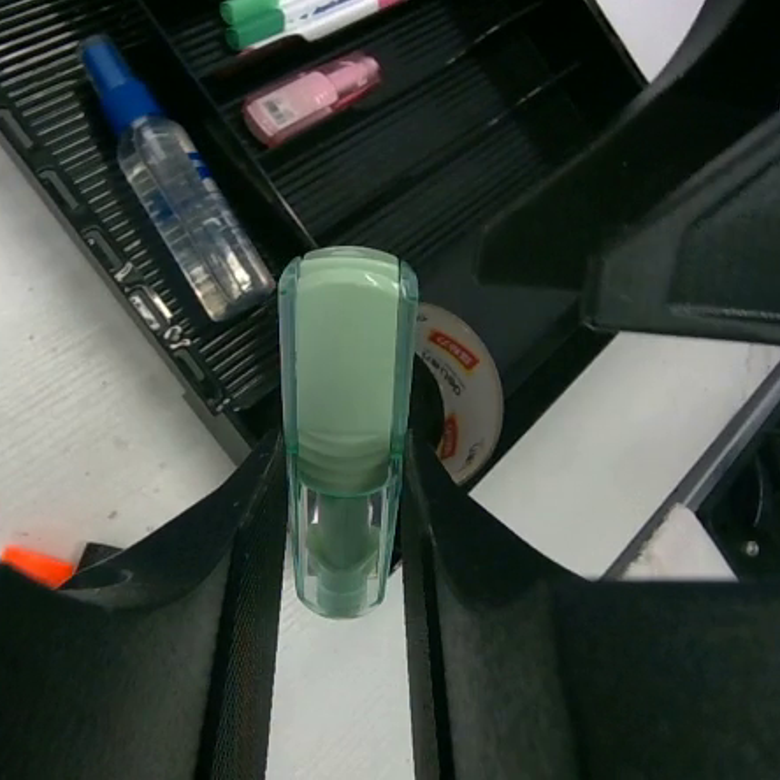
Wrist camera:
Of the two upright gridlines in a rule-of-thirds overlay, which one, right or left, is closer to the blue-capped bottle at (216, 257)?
Left
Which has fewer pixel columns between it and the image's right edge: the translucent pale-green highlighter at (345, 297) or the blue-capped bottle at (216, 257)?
The translucent pale-green highlighter
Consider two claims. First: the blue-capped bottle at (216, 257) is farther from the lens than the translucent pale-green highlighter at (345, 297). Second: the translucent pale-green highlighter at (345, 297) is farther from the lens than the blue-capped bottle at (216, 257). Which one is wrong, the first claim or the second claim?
The second claim
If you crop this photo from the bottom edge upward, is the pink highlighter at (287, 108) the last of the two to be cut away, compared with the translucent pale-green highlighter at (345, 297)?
Yes
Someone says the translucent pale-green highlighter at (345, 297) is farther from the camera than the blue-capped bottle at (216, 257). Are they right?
No
